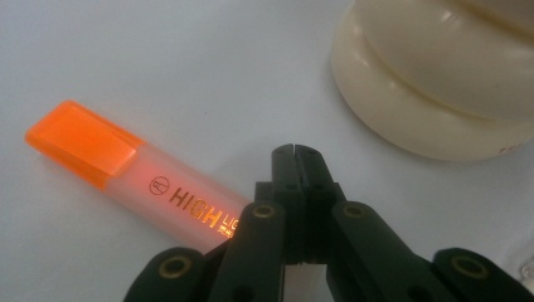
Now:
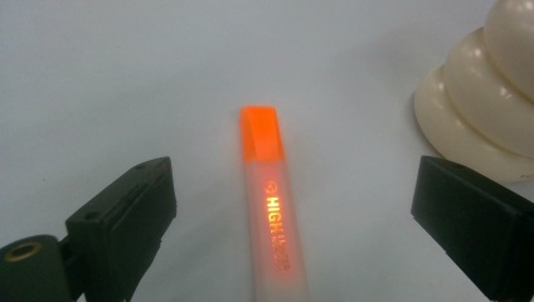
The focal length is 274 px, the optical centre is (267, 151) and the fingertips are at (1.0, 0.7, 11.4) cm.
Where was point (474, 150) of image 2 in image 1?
[421, 122]
